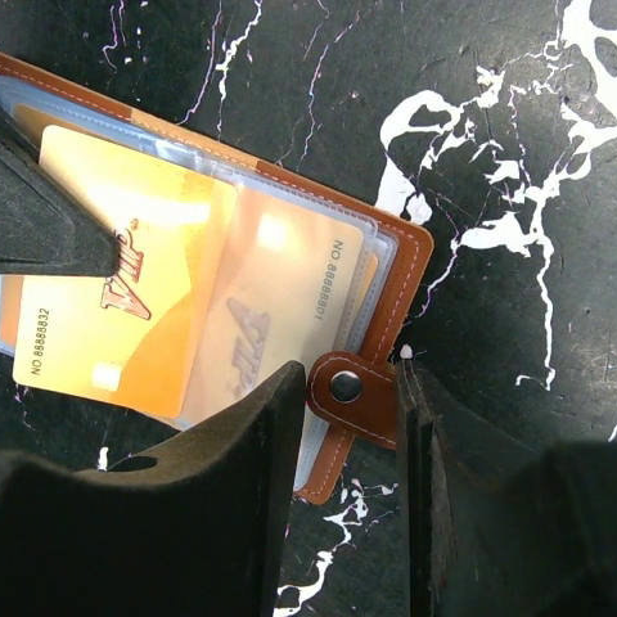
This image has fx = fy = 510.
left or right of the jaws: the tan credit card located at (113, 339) left
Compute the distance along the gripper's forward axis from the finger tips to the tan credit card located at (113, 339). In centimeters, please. ~1.7 centimeters
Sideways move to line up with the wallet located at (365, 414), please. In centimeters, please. right by 0.5 centimeters
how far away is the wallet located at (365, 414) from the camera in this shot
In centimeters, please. ~15.5 centimeters
